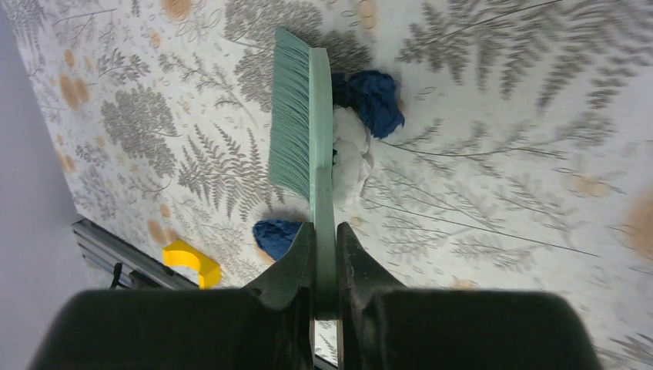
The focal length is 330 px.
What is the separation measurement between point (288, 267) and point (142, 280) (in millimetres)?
531

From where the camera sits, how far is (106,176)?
475 mm

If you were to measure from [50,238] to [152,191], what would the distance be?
0.373 meters

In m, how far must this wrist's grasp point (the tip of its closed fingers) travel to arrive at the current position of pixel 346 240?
0.034

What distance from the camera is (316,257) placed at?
109 mm

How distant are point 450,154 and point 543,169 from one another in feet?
0.161

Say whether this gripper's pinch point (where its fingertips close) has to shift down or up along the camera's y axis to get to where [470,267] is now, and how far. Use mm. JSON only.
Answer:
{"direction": "down", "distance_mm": 34}

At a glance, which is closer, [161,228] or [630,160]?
[630,160]

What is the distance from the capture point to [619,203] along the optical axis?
0.538ft

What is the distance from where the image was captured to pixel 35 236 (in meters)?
0.597

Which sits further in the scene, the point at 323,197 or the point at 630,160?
the point at 630,160

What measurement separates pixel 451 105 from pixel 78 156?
0.550 meters

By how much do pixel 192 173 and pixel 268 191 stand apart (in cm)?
10.8

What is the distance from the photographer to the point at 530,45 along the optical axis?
0.160 m

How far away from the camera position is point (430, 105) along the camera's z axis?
196 mm

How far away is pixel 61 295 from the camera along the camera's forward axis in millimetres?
658

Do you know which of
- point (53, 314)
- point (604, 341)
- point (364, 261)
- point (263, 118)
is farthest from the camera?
point (53, 314)

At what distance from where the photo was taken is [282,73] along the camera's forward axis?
0.231 meters

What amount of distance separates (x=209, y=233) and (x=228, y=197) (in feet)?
0.235

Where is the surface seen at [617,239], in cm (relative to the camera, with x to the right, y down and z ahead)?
(14.8, 2.6, 17.0)

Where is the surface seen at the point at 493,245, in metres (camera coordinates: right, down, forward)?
(0.102, 0.035, 0.206)

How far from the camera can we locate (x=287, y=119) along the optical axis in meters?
0.236

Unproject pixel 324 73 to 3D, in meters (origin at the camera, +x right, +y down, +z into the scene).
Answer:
(-0.002, -0.052, 0.151)

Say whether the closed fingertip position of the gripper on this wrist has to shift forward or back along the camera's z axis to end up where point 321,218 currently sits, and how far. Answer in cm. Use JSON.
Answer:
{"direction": "back", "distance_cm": 2.0}

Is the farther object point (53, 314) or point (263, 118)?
point (53, 314)

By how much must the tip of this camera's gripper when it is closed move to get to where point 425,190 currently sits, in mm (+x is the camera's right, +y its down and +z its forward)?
(63, -17, 69)

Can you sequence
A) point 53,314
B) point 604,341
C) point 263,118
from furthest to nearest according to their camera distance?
point 53,314 → point 263,118 → point 604,341
